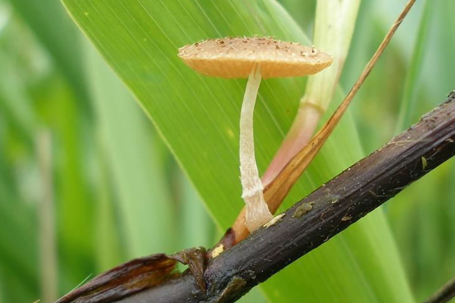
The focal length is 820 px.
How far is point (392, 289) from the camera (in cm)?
9.5
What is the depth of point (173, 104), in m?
0.091
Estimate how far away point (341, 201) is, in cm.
7.7
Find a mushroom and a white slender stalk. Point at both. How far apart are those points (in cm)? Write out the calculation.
Mushroom: pixel (255, 69), depth ~ 7.7 cm
White slender stalk: pixel (248, 159), depth ~ 7.9 cm
Difference in the image plane ~ 0.8 cm
Depth difference = 7.9 - 7.7 = 0.2 cm
Straight-line distance = sqrt(difference in the image plane**2 + depth difference**2) = sqrt(0.8**2 + 0.2**2) = 0.8 cm
